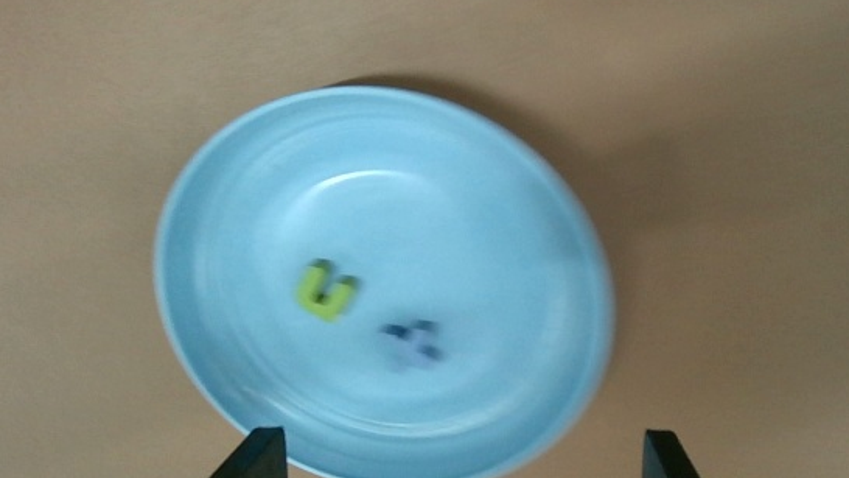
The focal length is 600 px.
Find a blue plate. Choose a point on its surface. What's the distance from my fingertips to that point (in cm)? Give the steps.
Where the fingertips would meet: pixel (464, 463), depth ≈ 16.4 cm
Blue plate: pixel (384, 284), depth ≈ 28.2 cm
Ahead = object depth - fingertip depth = 28.2 - 16.4 = 11.8 cm
Right of the fingertips ≈ -4.5 cm
Down from the fingertips ≈ -3.9 cm
Total distance = √(ahead² + right² + down²) = √(11.8² + (-4.5)² + (-3.9)²) = 13.2 cm
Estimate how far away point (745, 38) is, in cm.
23.4
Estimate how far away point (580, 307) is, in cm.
26.3
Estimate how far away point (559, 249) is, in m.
0.259
